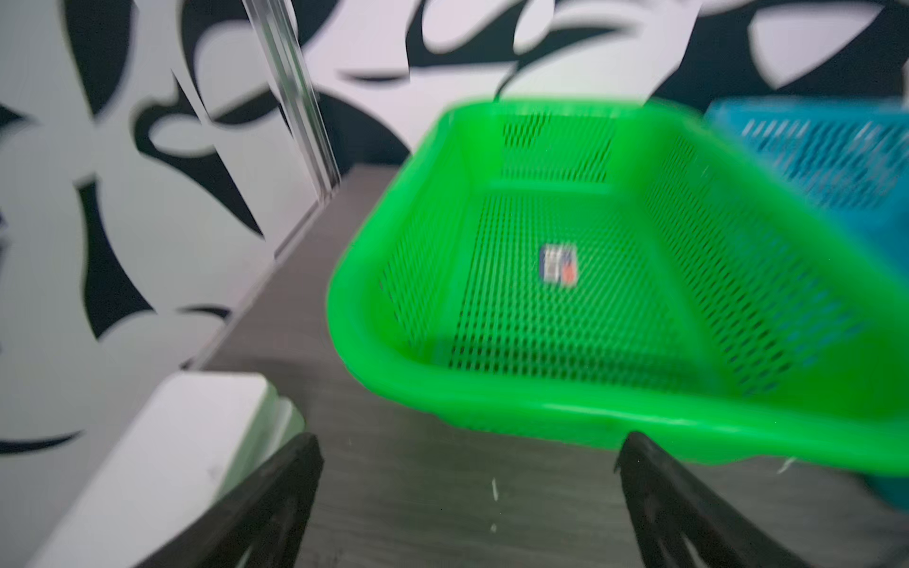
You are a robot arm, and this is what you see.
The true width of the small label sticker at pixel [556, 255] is 3.6 centimetres.
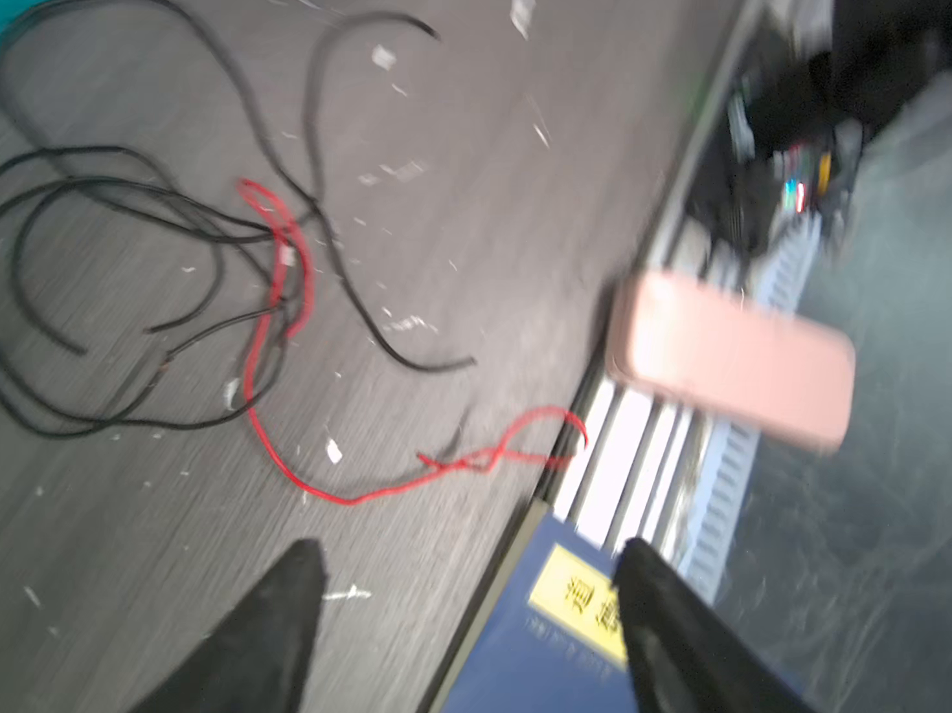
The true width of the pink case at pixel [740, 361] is 7.4 centimetres.
